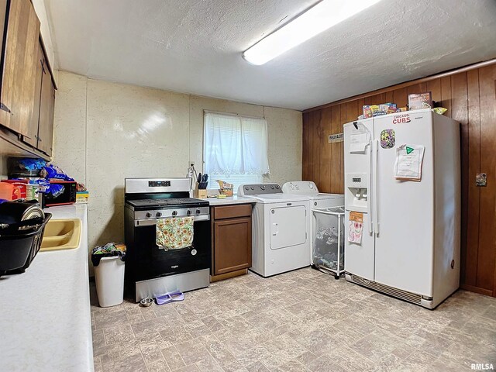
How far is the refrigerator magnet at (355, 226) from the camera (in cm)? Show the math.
Edges: (356, 211), (354, 243)
Actual size ~ 36.5 cm
Size in the image = sqrt((356 - 354)**2 + (243 - 211)**2) = 32 px
Focal length ~ 270 px
Depth = focal length * actual size / size in the image = 270 * 36.5 / 32 = 308.0 cm
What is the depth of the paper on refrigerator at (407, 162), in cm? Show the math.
Edges: (408, 144), (408, 180)
Actual size ~ 34.5 cm
Size in the image = 180 - 144 = 36 px
Depth = focal length * actual size / size in the image = 270 * 34.5 / 36 = 258.8 cm
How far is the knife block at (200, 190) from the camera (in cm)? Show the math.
Edges: (200, 182), (200, 198)
Actual size ~ 22.3 cm
Size in the image = 198 - 182 = 16 px
Depth = focal length * actual size / size in the image = 270 * 22.3 / 16 = 376.3 cm
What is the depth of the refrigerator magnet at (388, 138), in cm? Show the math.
Edges: (387, 129), (387, 149)
Actual size ~ 20.3 cm
Size in the image = 149 - 129 = 20 px
Depth = focal length * actual size / size in the image = 270 * 20.3 / 20 = 274.1 cm
